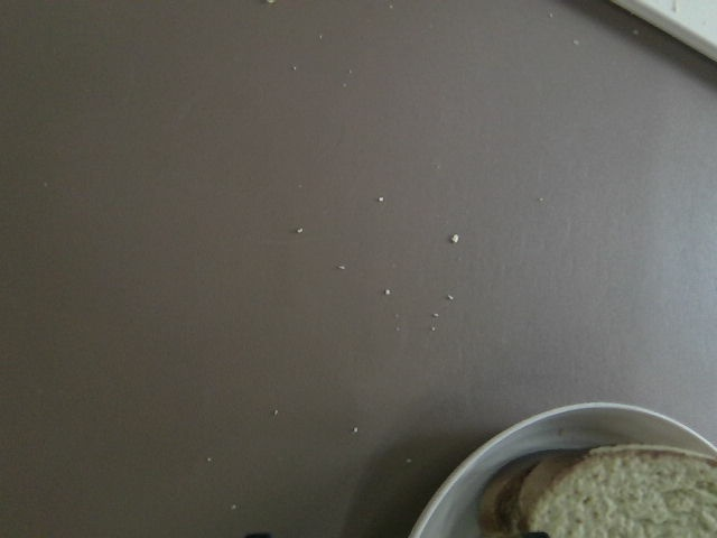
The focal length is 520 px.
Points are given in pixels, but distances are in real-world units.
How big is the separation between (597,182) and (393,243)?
113 millimetres

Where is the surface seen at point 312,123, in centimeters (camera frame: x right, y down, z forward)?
(-2.0, -6.4, 22.6)

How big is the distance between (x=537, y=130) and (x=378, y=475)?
176 mm

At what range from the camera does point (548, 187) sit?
250mm

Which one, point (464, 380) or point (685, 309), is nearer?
point (464, 380)

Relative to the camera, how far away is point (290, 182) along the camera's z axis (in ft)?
0.72

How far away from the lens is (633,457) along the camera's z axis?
0.590 feet

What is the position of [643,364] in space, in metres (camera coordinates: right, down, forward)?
(0.134, 0.044, 0.244)

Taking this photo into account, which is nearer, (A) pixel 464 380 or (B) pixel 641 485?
(B) pixel 641 485

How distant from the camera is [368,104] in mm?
235

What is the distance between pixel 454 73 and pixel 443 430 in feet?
0.54

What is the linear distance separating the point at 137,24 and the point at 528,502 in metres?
0.24

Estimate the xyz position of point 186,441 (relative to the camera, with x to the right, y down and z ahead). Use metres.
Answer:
(-0.063, 0.062, 0.190)

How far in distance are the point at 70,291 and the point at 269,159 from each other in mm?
91

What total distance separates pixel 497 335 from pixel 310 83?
0.14 metres

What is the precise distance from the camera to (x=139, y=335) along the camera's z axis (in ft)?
0.63

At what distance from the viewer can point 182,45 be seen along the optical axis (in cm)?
21.8

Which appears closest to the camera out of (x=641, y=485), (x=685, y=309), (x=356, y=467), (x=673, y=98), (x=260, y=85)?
(x=641, y=485)

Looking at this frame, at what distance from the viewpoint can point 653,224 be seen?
26.1 cm

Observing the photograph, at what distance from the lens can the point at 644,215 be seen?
10.28 inches

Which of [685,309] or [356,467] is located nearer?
[356,467]

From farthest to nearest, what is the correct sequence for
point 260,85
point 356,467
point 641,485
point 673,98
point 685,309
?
point 673,98 > point 685,309 > point 260,85 > point 356,467 > point 641,485

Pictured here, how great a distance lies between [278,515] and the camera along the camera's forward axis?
193mm
